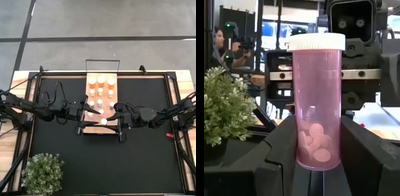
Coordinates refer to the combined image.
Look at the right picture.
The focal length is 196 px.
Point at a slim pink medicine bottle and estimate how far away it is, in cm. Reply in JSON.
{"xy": [316, 106], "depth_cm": 8.8}
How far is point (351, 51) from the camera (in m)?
0.19
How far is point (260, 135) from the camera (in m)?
0.57
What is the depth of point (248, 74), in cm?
173.4
